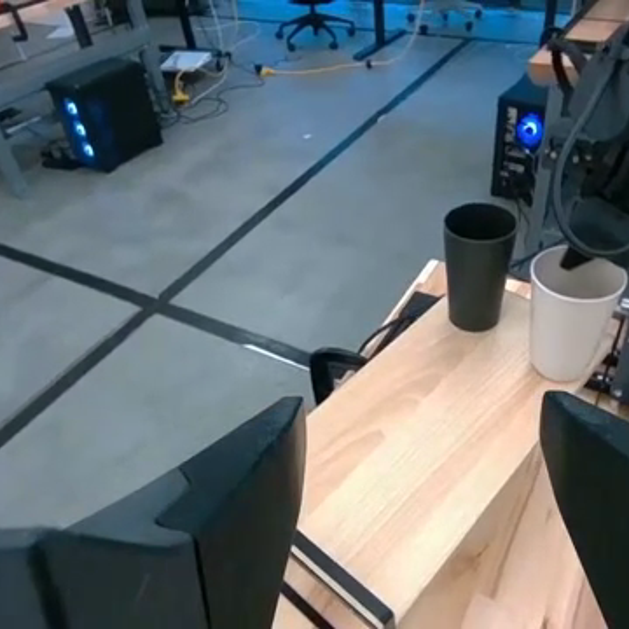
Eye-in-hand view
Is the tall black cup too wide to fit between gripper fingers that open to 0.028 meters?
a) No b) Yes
b
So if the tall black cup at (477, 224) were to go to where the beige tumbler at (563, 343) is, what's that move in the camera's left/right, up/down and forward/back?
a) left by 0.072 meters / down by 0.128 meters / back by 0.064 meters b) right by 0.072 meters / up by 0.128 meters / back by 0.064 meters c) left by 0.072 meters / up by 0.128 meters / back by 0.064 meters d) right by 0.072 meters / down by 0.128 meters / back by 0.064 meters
d
